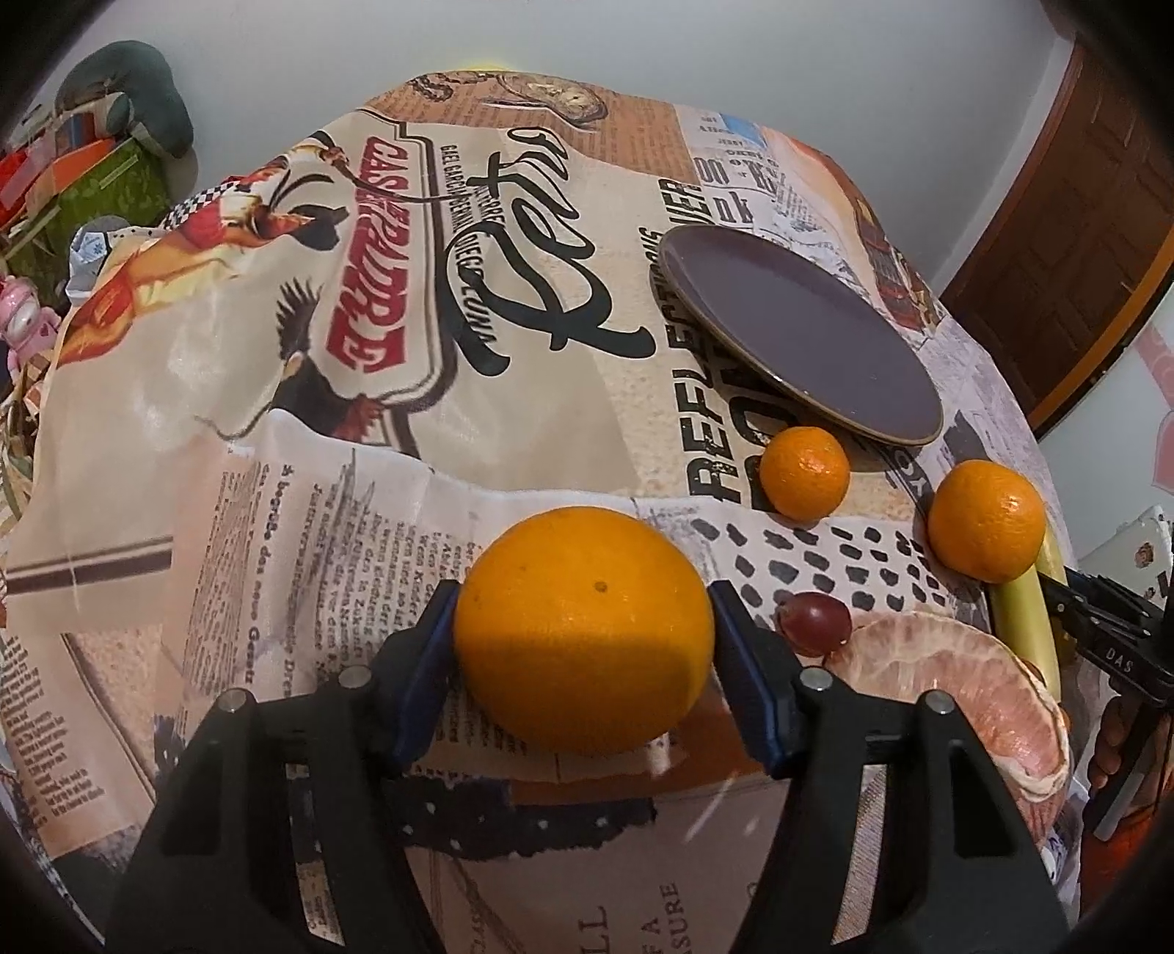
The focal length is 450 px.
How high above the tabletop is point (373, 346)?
Point (373, 346) is 0.0 cm above the tabletop.
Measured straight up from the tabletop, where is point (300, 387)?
Measured up from the tabletop, point (300, 387) is at 1.7 cm.
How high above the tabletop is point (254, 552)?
Relative to the tabletop, the height of point (254, 552) is 1.9 cm.
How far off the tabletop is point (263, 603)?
Measured up from the tabletop, point (263, 603) is at 1.7 cm.
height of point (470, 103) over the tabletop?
Relative to the tabletop, the height of point (470, 103) is 4.0 cm.
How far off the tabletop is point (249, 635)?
Relative to the tabletop, the height of point (249, 635) is 1.8 cm.
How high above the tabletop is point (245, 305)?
Point (245, 305) is 1.8 cm above the tabletop.
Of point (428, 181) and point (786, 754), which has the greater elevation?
Of point (428, 181) and point (786, 754), point (786, 754) is higher.
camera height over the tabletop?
The lens's height over the tabletop is 12.5 cm.
